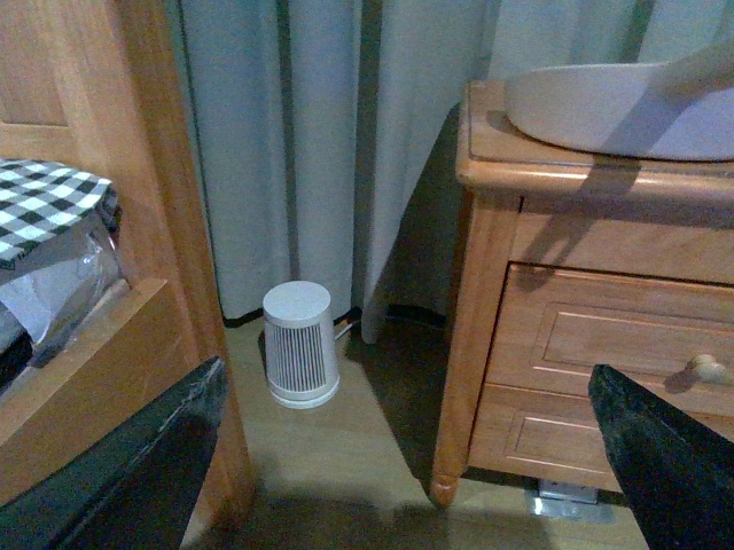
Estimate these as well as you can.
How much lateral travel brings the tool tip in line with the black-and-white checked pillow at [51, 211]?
Maybe 0.208 m to the left.
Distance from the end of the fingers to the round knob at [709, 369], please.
0.438 m.
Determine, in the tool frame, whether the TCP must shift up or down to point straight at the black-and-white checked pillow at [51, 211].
Shift down.
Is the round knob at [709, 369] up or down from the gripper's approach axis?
Go down.
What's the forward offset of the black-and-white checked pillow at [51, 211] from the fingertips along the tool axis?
Estimated 0.193 m.
